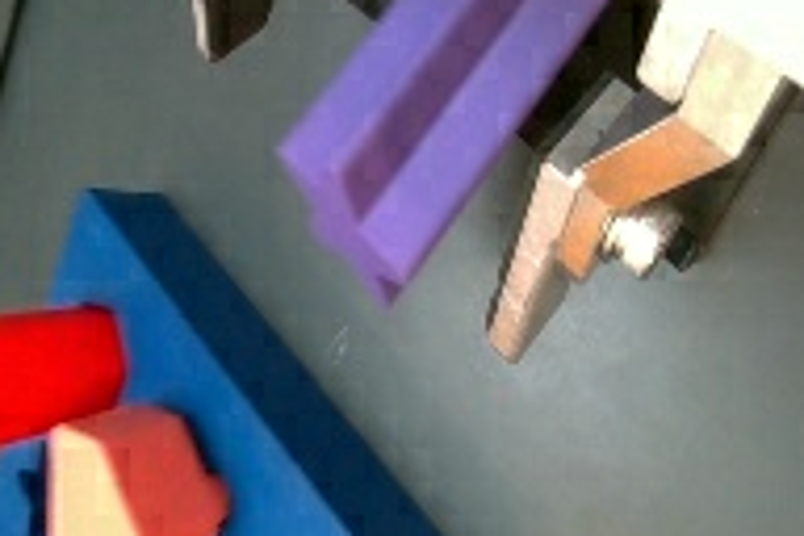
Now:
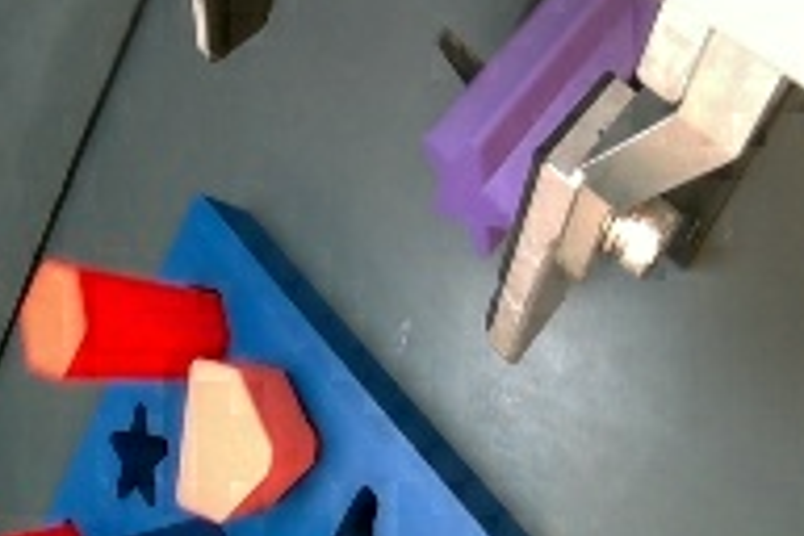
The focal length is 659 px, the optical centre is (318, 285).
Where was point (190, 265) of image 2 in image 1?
[83, 278]
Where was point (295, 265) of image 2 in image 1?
[216, 259]
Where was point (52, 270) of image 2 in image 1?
out of view
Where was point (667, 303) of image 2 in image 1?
[670, 307]
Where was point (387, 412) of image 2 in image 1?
[304, 468]
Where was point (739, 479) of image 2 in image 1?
out of view
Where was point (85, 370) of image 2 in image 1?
out of view
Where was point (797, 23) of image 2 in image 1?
on the gripper
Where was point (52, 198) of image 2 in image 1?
out of view
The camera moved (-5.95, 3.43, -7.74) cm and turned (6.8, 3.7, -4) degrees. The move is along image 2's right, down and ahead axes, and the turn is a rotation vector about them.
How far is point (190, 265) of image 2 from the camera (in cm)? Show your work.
In image 1: (83, 278)
Lens distortion: small
Without the rotation = (83, 278) rotated by (-6.8, -3.7, 4) degrees = (31, 339)
Parallax in x = 31 - 190 = -159 px
Pixels from centre = 31 - 318 = -287 px
Depth = (focal length · move right - pixels from centre · move ahead) / parallax = (659 · (-5.95) - (-287) · (-7.74)) / (-159) = (-3921.05 - 2221.38) / (-159) = -6142.43 / (-159) = 38.6 cm
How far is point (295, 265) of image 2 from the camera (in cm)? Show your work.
In image 1: (216, 259)
Lens distortion: small
Without the rotation = (216, 259) rotated by (-6.8, -3.7, 4) degrees = (171, 329)
Parallax in x = 171 - 295 = -124 px
Pixels from centre = 171 - 318 = -147 px
Depth = (focal length · move right - pixels from centre · move ahead) / parallax = (659 · (-5.95) - (-147) · (-7.74)) / (-124) = (-3921.05 - 1137.78) / (-124) = -5058.83 / (-124) = 40.8 cm
